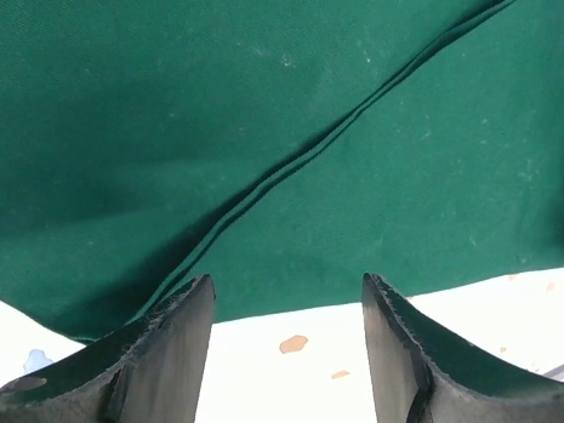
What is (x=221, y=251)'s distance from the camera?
199 mm

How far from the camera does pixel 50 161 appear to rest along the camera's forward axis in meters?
0.151

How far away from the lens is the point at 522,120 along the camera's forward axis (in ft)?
0.723

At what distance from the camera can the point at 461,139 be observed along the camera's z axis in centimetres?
21.7

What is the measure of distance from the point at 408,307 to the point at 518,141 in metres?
0.155

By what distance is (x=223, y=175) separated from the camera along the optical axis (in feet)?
0.602

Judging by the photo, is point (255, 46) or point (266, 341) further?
point (266, 341)

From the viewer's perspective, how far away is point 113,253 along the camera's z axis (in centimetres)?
17.8

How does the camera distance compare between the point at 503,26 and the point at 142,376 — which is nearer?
the point at 142,376

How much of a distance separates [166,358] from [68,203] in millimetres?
85

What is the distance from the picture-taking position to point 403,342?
9.0 centimetres

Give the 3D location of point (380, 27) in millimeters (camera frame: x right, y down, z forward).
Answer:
(39, -73, 182)

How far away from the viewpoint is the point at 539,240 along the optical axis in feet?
0.875

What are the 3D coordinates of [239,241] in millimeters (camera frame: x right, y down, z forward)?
(-18, 13, 202)

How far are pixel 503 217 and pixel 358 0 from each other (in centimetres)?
14.3

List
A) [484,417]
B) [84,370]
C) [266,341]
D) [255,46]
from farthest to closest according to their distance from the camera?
[266,341]
[255,46]
[84,370]
[484,417]

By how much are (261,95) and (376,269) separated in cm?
11.6

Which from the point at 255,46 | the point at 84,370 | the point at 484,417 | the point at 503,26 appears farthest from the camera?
the point at 503,26

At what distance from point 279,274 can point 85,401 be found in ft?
0.536

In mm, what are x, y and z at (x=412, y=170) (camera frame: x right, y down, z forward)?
(63, -20, 222)

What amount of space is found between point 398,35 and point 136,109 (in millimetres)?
107

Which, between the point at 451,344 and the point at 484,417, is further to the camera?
the point at 451,344

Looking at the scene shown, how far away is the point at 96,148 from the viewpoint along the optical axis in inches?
6.14
